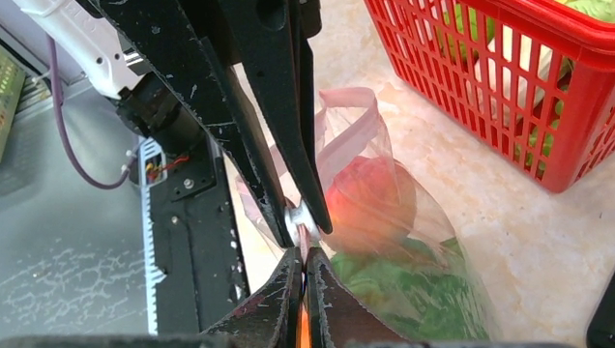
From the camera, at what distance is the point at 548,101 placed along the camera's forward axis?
0.978 ft

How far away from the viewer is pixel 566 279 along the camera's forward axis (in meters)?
0.37

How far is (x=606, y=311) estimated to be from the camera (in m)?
0.33

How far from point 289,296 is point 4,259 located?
716 millimetres

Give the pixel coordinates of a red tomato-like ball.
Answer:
(372, 200)

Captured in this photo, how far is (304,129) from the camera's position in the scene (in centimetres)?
15.8

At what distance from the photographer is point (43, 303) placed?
562 mm

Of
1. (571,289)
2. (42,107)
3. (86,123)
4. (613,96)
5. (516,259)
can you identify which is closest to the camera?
(613,96)

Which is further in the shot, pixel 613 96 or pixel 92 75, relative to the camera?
pixel 92 75

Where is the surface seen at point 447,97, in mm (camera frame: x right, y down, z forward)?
(156, -85, 468)

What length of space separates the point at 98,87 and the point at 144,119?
6.1cm

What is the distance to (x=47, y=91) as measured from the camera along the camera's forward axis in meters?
0.86

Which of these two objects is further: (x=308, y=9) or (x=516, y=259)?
(x=516, y=259)

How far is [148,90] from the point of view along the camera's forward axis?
20.29 inches

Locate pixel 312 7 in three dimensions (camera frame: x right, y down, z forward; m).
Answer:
(0.002, -0.062, 0.159)

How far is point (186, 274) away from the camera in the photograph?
1.659ft

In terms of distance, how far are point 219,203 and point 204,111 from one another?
1.452 feet

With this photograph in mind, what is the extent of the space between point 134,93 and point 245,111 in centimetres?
42.9
